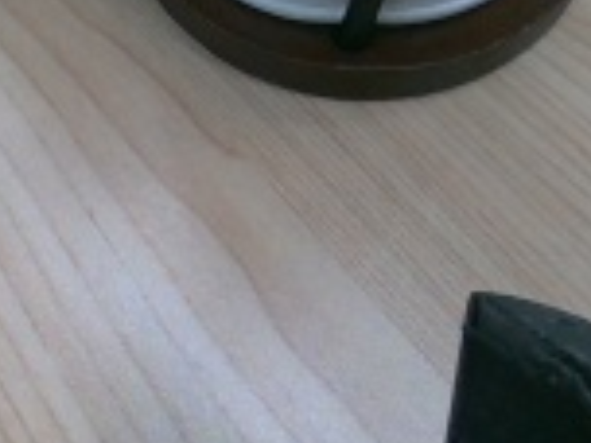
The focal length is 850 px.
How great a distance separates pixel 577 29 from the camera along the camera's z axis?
0.713ft

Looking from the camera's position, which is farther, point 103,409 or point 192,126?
point 192,126

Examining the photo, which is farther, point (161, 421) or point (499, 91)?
point (499, 91)

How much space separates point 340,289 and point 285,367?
20mm

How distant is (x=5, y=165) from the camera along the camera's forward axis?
0.599ft

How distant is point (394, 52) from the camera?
194 millimetres

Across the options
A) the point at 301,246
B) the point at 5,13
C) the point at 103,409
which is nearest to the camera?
the point at 103,409

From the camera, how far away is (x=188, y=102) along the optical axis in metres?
0.196

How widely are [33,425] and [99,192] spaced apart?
2.11 inches

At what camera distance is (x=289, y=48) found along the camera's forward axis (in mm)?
192

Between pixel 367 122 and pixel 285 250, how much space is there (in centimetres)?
3.7

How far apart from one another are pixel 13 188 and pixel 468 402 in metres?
0.117

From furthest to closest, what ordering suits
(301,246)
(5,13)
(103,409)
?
(5,13) > (301,246) > (103,409)

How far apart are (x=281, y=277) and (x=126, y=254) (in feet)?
0.107

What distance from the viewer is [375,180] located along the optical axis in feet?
0.630

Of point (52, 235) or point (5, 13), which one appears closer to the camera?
point (52, 235)

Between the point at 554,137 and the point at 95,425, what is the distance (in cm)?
11.6

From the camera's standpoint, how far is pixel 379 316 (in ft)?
0.581

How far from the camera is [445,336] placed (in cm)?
17.7

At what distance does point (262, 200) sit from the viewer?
0.612ft

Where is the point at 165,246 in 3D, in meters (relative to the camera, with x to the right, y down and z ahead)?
(-0.028, 0.005, 0.178)

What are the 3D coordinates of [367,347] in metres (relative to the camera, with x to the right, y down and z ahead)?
(0.013, 0.025, 0.174)

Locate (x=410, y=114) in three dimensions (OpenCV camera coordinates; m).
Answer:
(0.024, -0.023, 0.201)
